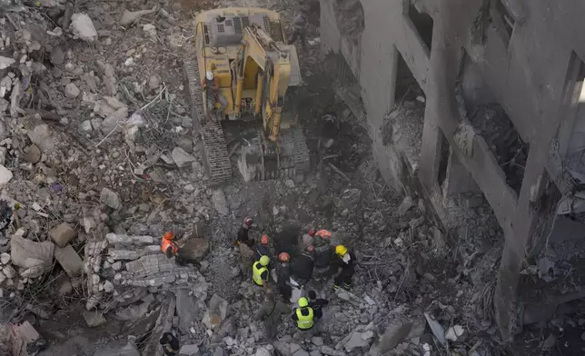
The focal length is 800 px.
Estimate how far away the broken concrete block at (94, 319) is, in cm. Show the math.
Edge pixels: (84, 318), (105, 318)
Real span ≈ 37.5 cm
Span in pixels = 105 - 84 = 21 px
Distance from the camera = focal length * real span / span in pixels = 800 * 37.5 / 21 = 1428.6 cm
